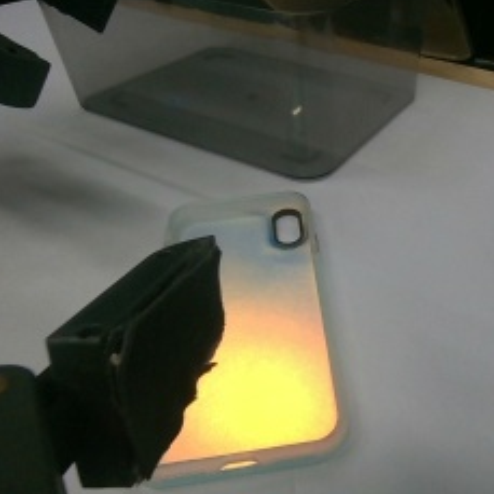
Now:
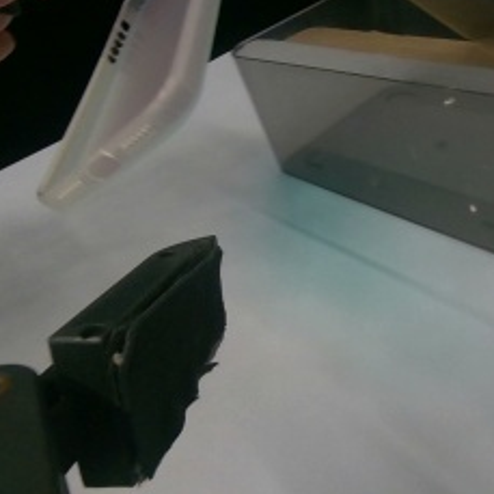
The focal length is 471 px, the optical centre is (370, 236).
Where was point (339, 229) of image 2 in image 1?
[139, 157]
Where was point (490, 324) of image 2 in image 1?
[277, 228]
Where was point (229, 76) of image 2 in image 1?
[33, 20]
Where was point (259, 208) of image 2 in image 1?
[50, 137]
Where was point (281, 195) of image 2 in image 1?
[77, 127]
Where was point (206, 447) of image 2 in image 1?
out of view
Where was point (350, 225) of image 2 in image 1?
[151, 154]
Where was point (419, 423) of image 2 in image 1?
hidden
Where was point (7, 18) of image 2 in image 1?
out of view
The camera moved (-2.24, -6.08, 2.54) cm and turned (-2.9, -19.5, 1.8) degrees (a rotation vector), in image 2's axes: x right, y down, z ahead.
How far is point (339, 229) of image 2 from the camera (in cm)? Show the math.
Match in image 1: (139, 157)
Lens distortion: small
With the camera's turn undone = (139, 157) rotated by (2.9, 19.5, -1.8) degrees = (312, 145)
Shift in y = 145 - 229 = -84 px
Pixels from centre = 145 - 236 = -91 px
Depth = (focal length * move down - pixels from centre * move ahead) / shift = (471 * (-6.08) - (-91) * 2.54) / (-84) = (-2863.68 - (-231.14)) / (-84) = -2632.54 / (-84) = 31.3 cm
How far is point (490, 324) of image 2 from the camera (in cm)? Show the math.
Match in image 1: (277, 228)
Lens distortion: small
With the camera's turn undone = (277, 228) rotated by (2.9, 19.5, -1.8) degrees = (438, 204)
Shift in y = 204 - 324 = -120 px
Pixels from centre = 204 - 236 = -32 px
Depth = (focal length * move down - pixels from centre * move ahead) / shift = (471 * (-6.08) - (-32) * 2.54) / (-120) = (-2863.68 - (-81.28)) / (-120) = -2782.4 / (-120) = 23.2 cm
